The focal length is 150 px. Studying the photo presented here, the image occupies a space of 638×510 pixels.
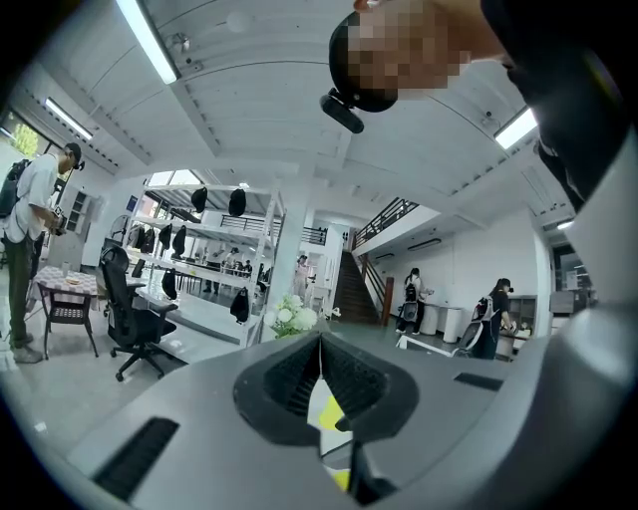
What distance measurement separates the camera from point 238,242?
1.64 metres

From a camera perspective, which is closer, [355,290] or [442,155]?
[442,155]

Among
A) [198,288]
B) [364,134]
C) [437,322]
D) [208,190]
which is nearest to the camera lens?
[208,190]

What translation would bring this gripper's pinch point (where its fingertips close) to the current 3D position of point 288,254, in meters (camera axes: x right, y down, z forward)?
(-0.311, -0.093, 1.473)

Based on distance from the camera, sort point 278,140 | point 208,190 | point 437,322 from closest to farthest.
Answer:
point 208,190
point 278,140
point 437,322

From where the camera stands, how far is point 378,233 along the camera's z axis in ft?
13.70

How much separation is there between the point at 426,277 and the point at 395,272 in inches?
49.18

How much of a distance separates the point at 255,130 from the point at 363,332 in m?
3.67

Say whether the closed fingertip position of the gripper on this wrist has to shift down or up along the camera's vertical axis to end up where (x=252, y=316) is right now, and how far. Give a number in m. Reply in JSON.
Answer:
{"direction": "down", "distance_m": 0.594}

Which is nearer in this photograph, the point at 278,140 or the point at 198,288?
the point at 278,140

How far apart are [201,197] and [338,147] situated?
1.57 meters

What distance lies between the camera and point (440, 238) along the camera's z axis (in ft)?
10.11

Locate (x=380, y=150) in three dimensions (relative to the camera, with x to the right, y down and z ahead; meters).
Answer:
(0.774, -1.317, 1.528)

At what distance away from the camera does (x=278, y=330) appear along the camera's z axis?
1.264 feet

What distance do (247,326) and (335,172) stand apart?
1.98 m

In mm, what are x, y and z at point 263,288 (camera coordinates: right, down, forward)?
(-488, 277, 1318)

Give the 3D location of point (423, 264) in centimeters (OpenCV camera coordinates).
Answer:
(285.2, 16.9, 354.6)

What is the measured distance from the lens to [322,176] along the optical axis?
75.87 inches

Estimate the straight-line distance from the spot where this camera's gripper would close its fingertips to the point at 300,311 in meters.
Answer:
0.33

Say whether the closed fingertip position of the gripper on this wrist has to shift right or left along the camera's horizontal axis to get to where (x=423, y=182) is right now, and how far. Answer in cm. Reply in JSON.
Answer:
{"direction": "right", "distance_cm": 155.1}

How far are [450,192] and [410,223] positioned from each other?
110.6cm

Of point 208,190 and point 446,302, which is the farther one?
point 446,302

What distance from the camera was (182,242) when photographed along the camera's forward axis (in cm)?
105.3

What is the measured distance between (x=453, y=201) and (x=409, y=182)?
87.8 cm

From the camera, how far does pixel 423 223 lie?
248.8 cm

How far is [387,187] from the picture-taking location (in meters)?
1.85

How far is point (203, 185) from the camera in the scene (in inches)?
45.74
